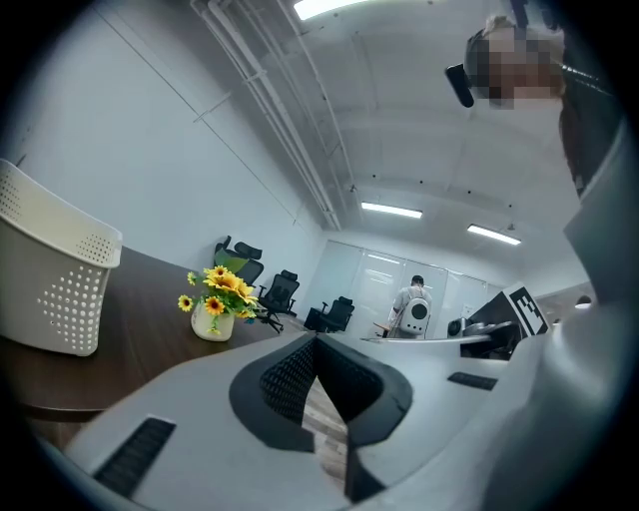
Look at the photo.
Of the point at column 182, row 195 and the point at column 190, row 255, which one is farther from the camera?
the point at column 190, row 255
the point at column 374, row 228 further than 200 centimetres from cam
Return a boolean.
true
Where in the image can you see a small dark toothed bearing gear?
no small dark toothed bearing gear in this image
Give the pixel coordinates of the flowers.
column 219, row 302
